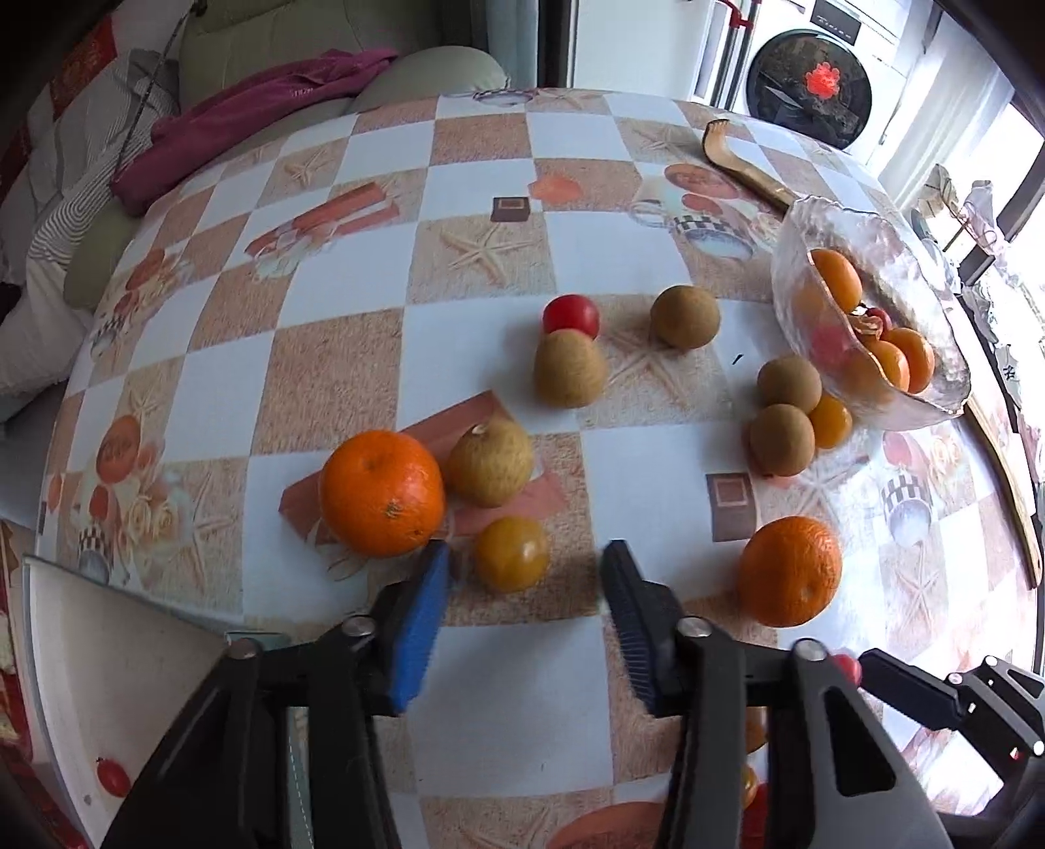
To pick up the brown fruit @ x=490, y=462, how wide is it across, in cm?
2.8 centimeters, roughly.

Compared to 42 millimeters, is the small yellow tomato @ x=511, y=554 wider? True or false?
false

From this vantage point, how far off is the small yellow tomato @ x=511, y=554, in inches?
4.3 inches, roughly.

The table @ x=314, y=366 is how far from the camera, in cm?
Depth: 15.1 centimeters.

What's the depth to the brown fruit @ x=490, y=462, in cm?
It's 11.3 centimeters away.

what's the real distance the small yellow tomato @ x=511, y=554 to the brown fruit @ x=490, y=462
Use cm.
Straight line: 2.6 centimeters.

